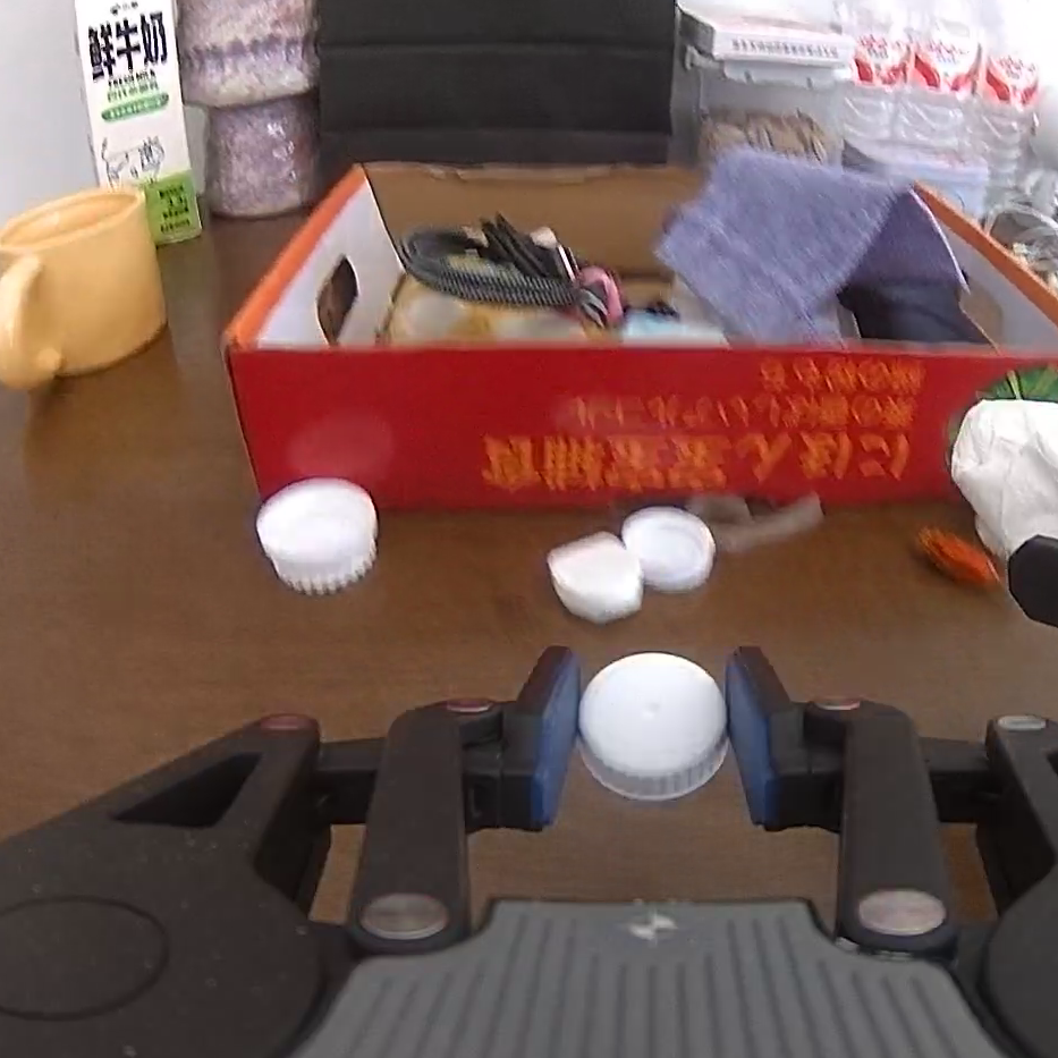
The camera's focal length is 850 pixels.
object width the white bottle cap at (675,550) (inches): 1
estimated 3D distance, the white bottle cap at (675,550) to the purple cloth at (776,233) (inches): 5
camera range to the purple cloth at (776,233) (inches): 13
